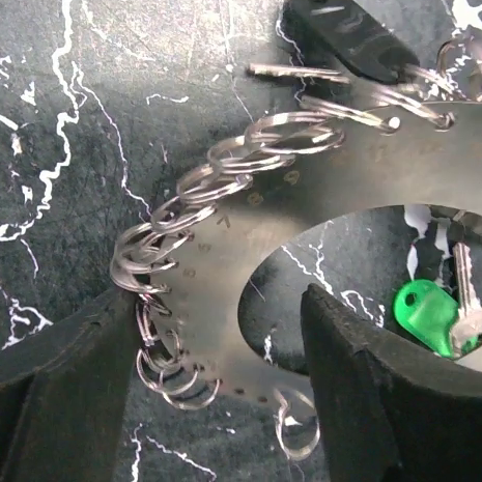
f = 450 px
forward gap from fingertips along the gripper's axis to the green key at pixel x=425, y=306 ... 1.2cm
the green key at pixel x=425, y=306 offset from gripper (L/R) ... right by 8.3cm
